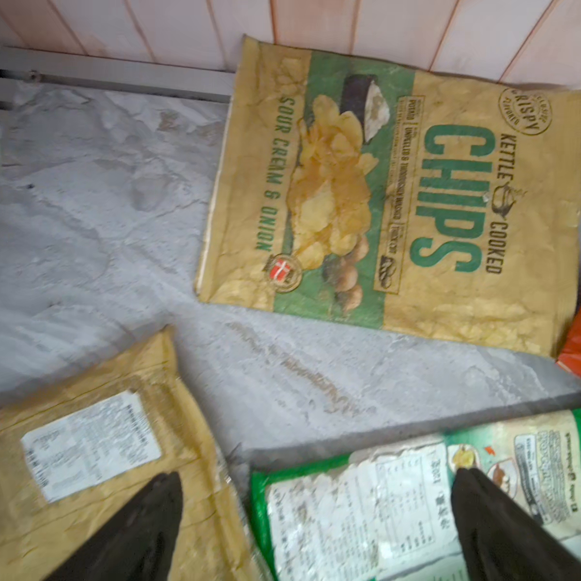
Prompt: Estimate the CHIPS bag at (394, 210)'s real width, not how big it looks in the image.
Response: 20.4 cm.

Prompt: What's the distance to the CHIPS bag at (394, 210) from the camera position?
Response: 26.8 cm.

